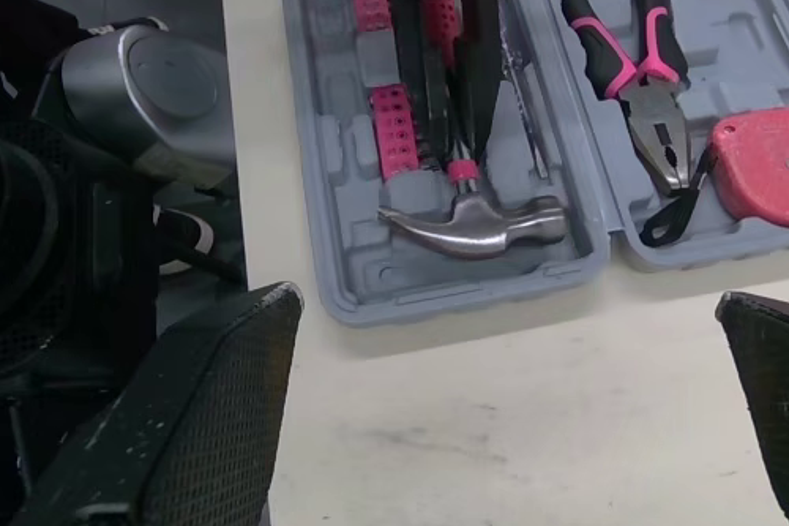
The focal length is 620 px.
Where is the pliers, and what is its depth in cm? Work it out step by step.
Location: (644, 84)
Edge pixels: (590, 78), (679, 45)
Span in the image = sqrt((679 - 590)**2 + (78 - 45)**2) = 95 px
Physical span ~ 4.7 cm
Distance from the camera = focal length * physical span / span in the image = 620 * 4.7 / 95 = 30.7 cm
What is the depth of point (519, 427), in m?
0.245
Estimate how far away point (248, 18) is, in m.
0.315
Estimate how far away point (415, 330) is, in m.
0.256
